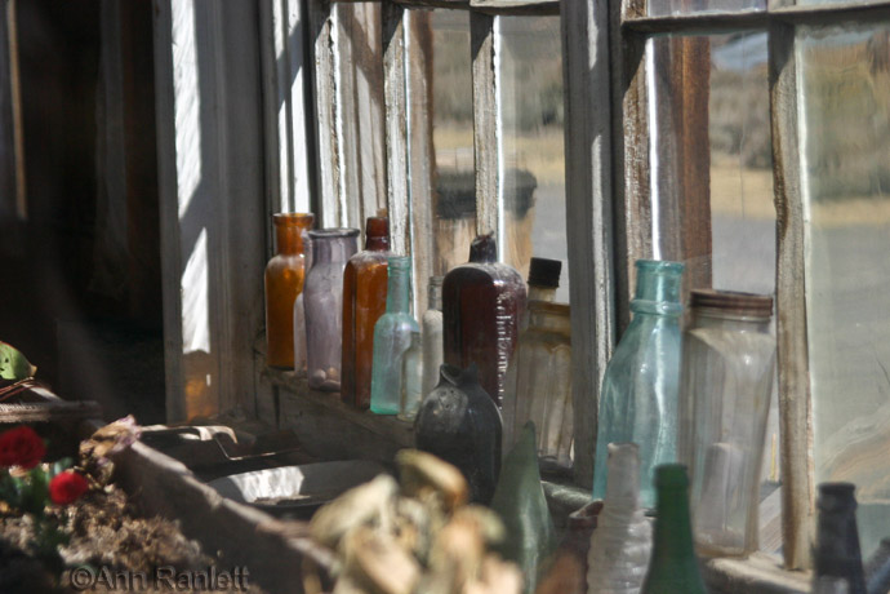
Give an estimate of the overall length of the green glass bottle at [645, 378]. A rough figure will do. 0.2 meters.
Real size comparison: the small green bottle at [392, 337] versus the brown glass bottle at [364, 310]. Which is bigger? The brown glass bottle.
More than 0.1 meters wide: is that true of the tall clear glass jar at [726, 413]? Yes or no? No.
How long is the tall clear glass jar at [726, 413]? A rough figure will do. 0.2 meters.
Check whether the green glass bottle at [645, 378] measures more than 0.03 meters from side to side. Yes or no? Yes.
